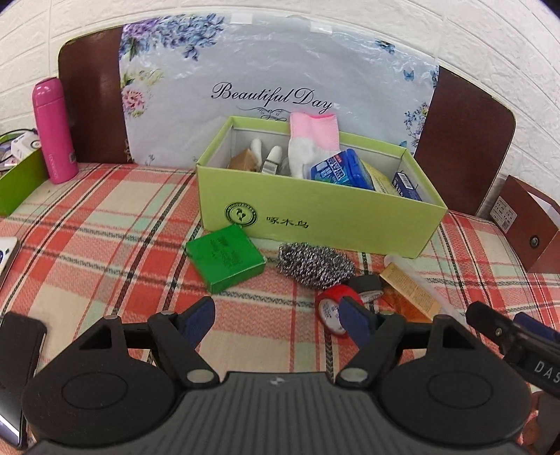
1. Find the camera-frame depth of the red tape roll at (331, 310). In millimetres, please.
approx. 224 mm
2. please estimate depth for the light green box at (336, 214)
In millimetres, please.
approx. 268 mm
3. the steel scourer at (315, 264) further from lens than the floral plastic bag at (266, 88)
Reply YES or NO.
NO
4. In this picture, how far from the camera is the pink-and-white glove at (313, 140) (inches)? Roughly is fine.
approx. 13 in
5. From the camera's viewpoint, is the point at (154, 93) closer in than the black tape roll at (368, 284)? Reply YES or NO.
NO
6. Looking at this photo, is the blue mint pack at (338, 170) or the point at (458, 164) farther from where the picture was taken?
the point at (458, 164)
